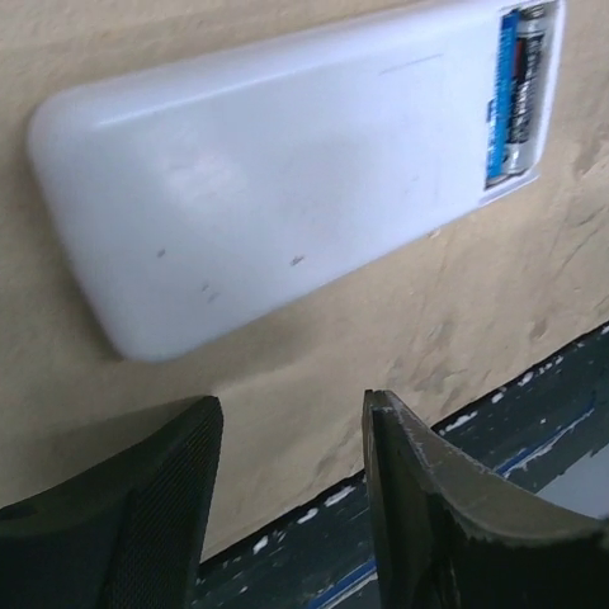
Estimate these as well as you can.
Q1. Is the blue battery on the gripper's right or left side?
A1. right

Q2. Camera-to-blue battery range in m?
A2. 0.13 m

